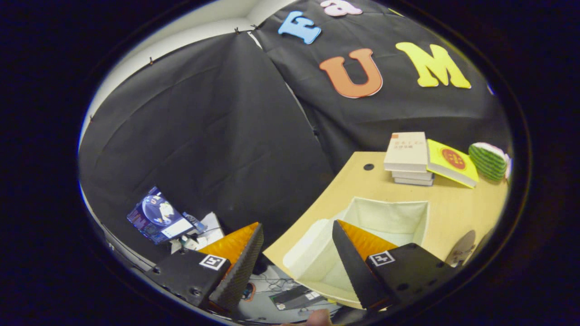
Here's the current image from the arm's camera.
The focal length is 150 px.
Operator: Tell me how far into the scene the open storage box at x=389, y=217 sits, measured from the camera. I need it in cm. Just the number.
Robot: 31
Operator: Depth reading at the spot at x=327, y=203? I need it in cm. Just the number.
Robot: 61
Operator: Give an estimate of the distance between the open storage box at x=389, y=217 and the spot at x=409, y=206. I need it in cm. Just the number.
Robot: 8
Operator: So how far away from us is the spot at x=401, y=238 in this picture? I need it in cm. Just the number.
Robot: 31
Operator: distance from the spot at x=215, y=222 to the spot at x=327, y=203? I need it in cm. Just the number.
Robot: 67
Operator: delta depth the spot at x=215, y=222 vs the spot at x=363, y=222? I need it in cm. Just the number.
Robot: 37
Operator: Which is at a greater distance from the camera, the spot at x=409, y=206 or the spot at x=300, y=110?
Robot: spot at x=300, y=110
